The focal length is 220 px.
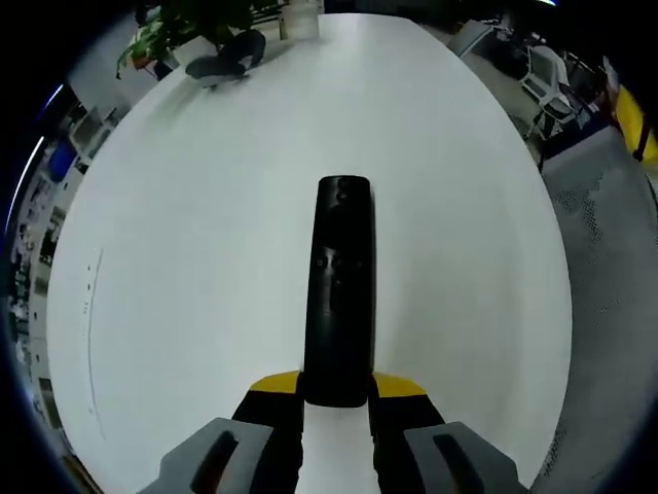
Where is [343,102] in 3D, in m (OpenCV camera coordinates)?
(0.004, -0.185, 0.199)

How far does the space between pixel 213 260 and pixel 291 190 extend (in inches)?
3.27

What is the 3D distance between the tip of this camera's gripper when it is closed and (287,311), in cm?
4.0

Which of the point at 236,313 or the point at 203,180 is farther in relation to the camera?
the point at 203,180

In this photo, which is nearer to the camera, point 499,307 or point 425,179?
point 499,307

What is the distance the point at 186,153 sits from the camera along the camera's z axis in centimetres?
19.2

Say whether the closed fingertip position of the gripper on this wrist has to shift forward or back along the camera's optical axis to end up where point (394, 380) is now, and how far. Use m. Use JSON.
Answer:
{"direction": "back", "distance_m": 0.033}

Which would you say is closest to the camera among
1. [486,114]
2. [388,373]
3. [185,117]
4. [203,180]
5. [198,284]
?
[388,373]

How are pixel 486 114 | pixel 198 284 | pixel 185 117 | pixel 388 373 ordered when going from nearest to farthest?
pixel 388 373 < pixel 198 284 < pixel 486 114 < pixel 185 117

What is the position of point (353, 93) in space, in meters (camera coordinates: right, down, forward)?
(0.016, -0.209, 0.206)

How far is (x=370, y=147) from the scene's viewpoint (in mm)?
175

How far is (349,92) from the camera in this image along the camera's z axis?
0.207 m

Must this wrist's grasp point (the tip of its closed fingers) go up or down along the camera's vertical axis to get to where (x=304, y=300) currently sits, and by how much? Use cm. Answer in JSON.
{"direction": "up", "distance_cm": 2.7}

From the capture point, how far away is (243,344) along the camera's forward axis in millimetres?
131

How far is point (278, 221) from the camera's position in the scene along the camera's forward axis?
0.156m

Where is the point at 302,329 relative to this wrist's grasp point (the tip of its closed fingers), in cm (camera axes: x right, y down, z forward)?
(-2.1, -0.9, 0.9)

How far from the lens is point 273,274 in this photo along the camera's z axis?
0.475 ft

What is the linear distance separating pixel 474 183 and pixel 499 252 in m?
0.067

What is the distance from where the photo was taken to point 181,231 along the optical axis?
159 mm

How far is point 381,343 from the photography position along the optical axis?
0.129m

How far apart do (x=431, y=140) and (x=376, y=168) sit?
74mm

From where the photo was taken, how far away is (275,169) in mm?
172

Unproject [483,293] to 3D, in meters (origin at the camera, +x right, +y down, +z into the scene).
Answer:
(0.105, 0.022, 0.134)

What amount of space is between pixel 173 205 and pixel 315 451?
0.824 feet

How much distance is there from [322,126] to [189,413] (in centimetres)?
28.9

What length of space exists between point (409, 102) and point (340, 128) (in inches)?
4.08

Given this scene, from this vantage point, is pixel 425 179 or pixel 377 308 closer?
pixel 377 308
